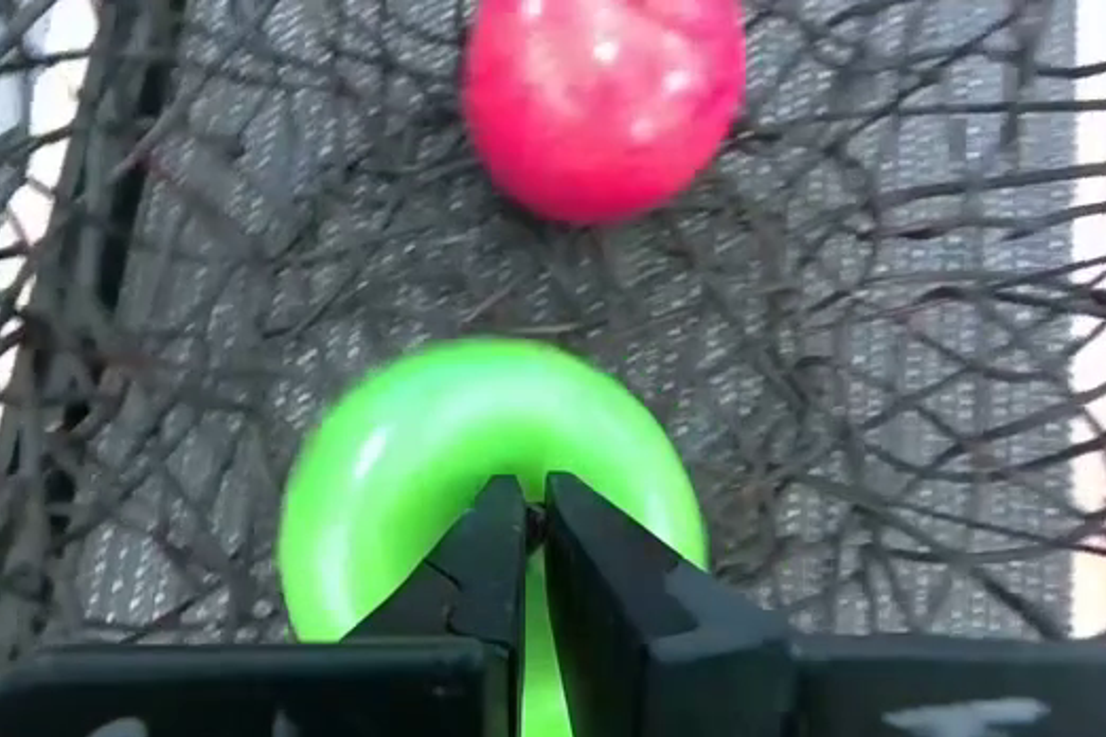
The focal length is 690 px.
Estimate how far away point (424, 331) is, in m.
0.245
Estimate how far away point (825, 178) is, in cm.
26.7
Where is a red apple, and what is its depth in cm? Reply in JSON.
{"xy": [607, 77], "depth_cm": 17.9}
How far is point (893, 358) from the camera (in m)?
0.259
